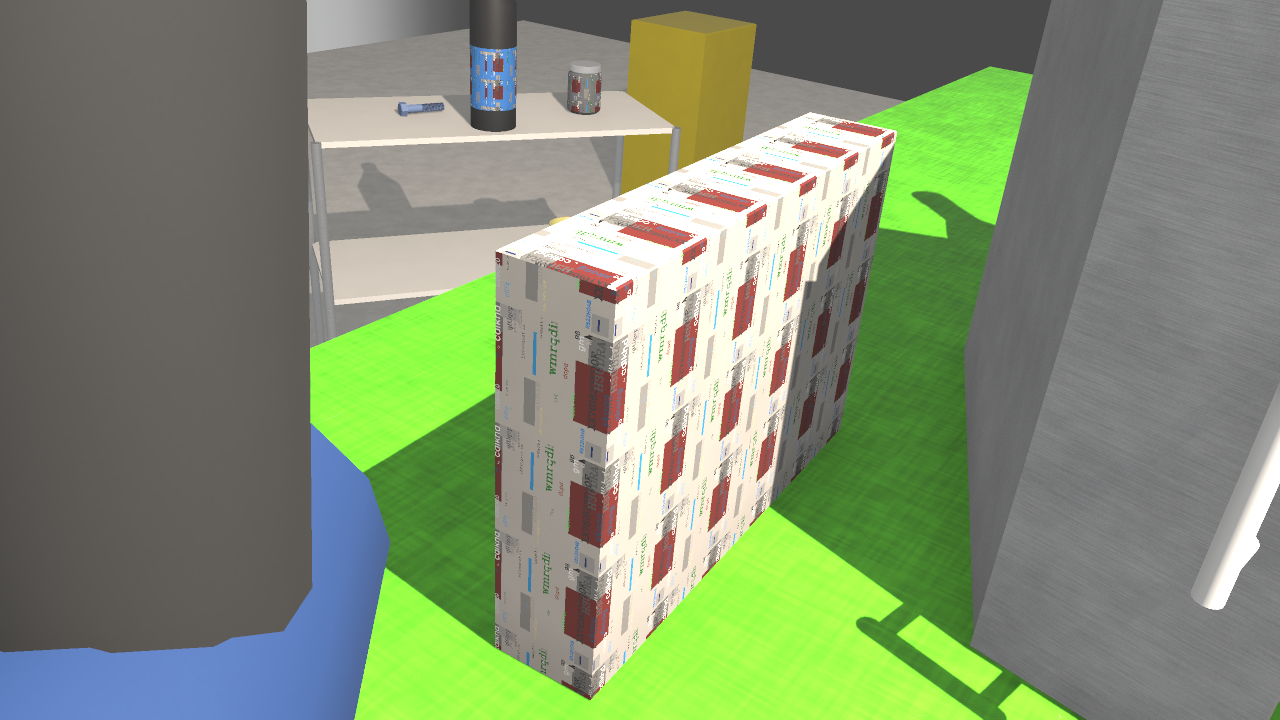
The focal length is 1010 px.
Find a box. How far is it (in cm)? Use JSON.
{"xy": [670, 381], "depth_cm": 40.0}
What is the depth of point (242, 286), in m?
0.155
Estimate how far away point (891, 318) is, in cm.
79.8
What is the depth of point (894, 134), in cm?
54.9
